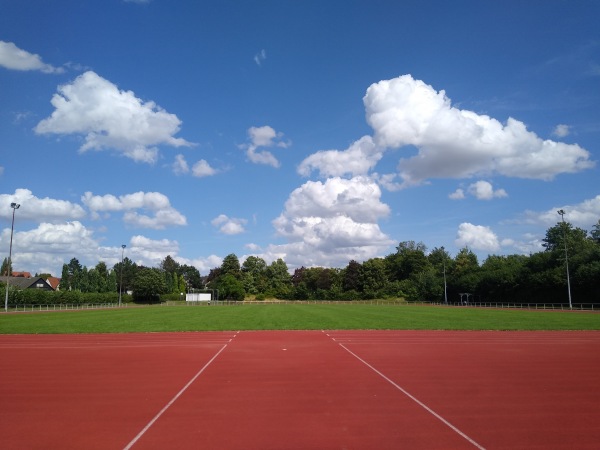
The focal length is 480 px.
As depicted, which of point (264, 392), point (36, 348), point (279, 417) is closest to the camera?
point (279, 417)

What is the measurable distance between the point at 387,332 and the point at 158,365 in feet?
53.6

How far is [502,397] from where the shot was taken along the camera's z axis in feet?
34.8

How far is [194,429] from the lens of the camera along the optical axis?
8.21 metres

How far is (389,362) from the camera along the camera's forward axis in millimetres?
15992

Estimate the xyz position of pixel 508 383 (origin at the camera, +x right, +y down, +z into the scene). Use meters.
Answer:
(5.33, 4.05, 12.26)

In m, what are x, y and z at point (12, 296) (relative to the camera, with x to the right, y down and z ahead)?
(-40.06, 9.96, 66.81)

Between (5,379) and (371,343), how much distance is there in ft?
48.2

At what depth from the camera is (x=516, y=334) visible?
2708 cm

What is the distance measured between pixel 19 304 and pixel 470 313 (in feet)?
196

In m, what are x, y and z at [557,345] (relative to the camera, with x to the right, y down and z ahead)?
(11.47, 5.37, 21.36)

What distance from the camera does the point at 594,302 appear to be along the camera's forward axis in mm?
66312

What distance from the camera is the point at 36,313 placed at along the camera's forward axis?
185 feet

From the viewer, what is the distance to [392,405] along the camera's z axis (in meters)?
9.84

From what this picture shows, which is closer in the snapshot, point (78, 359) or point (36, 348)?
point (78, 359)

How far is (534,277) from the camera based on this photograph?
7812 centimetres

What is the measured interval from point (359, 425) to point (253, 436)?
189 centimetres

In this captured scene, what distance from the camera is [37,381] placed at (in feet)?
41.7

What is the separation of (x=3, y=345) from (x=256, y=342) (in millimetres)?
11504

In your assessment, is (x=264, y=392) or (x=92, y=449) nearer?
(x=92, y=449)

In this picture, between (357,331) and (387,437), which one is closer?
(387,437)

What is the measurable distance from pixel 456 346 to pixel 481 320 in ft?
65.4

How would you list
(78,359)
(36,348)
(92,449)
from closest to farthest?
(92,449) → (78,359) → (36,348)
